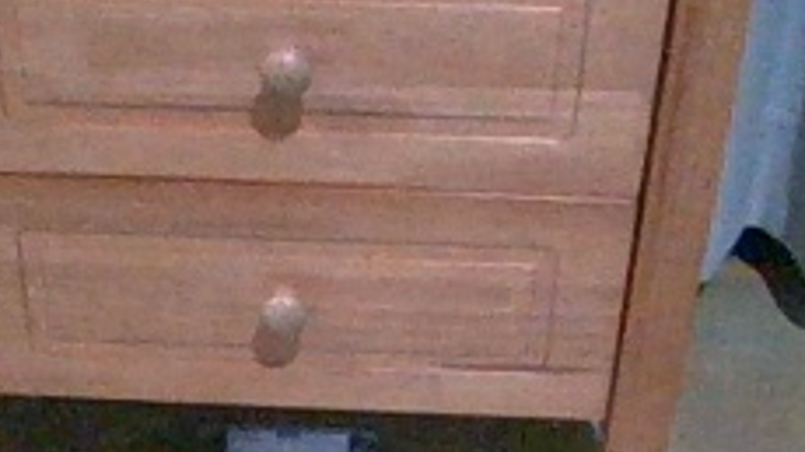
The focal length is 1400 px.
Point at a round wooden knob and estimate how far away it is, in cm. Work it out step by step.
Location: (288, 71)
Opposite edges: (276, 133), (289, 46)
Size in pixels = sqrt((289 - 276)^2 + (133 - 46)^2) = 88 px
True size ≈ 4.5 cm
Distance from the camera = focal length * true size / size in pixels = 1400 * 4.5 / 88 = 71.6 cm
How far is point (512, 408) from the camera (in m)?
0.80
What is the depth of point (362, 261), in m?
0.75
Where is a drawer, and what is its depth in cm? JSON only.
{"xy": [124, 40], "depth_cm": 68.2}
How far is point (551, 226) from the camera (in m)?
0.73
